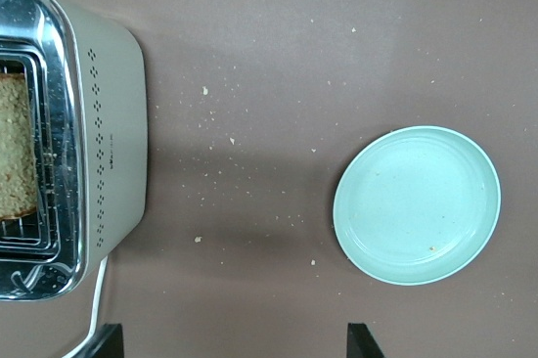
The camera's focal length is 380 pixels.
> Which horizontal and vertical shift centers the end effector on the toaster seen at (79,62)? (Unit: inches)
4.8 inches to the left / 5.7 inches up.
> Where does the blue plate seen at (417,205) sit, left or right, with respect to the gripper?
Right.
> if the hand moves 22 inches straight ahead, does it still fall short of the blue plate
No.
